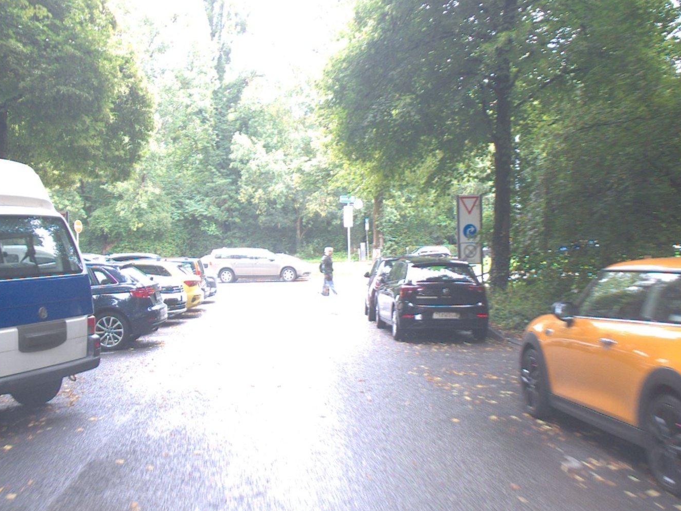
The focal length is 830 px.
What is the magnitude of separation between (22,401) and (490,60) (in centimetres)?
1318

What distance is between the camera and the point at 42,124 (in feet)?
71.1

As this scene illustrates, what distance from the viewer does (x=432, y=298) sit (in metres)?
14.7

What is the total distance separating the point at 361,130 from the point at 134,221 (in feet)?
172

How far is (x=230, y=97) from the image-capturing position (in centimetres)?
7748

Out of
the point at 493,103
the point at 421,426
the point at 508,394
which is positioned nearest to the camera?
the point at 421,426

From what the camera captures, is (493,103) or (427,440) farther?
(493,103)

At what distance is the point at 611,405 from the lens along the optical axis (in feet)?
20.5

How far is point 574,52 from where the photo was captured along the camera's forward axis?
1672 centimetres

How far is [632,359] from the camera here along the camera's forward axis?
590cm

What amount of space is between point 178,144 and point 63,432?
229ft

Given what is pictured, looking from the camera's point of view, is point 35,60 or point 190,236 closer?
point 35,60

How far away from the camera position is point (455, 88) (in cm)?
2140

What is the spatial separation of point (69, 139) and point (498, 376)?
1372cm

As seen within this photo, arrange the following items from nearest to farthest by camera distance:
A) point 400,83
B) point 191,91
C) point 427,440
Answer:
point 427,440
point 400,83
point 191,91

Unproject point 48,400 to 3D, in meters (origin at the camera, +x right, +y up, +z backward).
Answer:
(-2.97, -1.41, -8.36)

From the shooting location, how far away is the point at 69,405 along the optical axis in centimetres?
821

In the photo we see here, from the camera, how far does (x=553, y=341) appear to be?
287 inches

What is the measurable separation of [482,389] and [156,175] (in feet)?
233

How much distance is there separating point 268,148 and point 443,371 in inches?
2595

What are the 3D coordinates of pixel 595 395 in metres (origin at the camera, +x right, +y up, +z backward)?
(1.98, -1.04, -6.49)

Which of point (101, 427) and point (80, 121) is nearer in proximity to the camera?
point (101, 427)

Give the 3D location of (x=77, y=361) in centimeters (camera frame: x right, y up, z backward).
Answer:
(-252, -97, -786)
